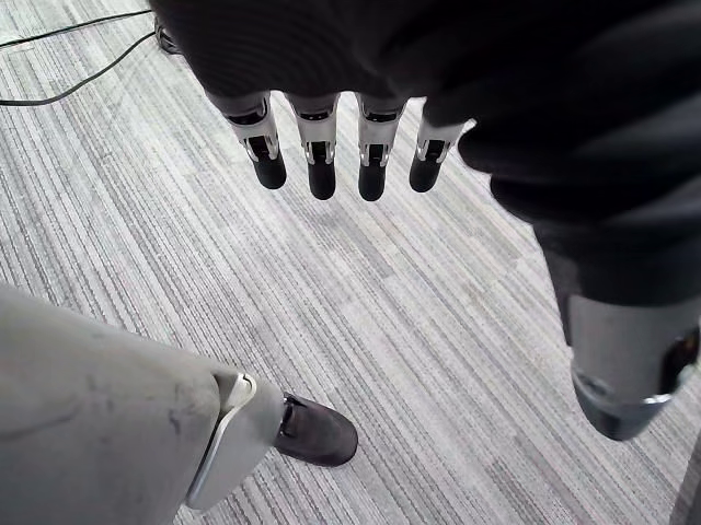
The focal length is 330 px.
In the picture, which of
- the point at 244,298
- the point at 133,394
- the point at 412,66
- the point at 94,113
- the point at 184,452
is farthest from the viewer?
the point at 94,113

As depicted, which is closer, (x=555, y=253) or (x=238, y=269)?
(x=555, y=253)

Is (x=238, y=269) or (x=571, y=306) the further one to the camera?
(x=238, y=269)

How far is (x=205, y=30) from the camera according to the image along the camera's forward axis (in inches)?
2.66

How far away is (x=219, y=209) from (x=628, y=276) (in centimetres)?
59.3

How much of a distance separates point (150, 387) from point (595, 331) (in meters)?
0.132

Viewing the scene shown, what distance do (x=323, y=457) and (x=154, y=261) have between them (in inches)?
14.40

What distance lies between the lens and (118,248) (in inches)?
19.37

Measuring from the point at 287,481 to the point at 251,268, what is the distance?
0.302 m

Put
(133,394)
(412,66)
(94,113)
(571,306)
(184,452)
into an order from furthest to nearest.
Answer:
(94,113)
(184,452)
(133,394)
(571,306)
(412,66)

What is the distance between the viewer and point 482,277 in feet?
2.162

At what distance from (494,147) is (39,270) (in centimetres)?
59.4

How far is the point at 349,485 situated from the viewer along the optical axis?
42.8 centimetres

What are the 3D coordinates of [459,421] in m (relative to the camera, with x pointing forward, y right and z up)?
(0.504, 0.146, -0.223)

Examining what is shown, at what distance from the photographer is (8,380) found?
74 millimetres

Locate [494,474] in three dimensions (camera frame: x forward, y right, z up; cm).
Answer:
(47.9, 18.9, -28.6)

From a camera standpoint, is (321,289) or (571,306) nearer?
(571,306)

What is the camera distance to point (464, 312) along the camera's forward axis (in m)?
0.605

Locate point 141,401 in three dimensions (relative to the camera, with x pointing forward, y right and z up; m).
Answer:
(0.106, -0.069, -0.041)

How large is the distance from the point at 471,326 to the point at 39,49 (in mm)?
977

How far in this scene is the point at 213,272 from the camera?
513 millimetres

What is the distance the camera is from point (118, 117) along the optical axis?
607mm

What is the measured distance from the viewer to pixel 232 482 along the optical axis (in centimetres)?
18.3
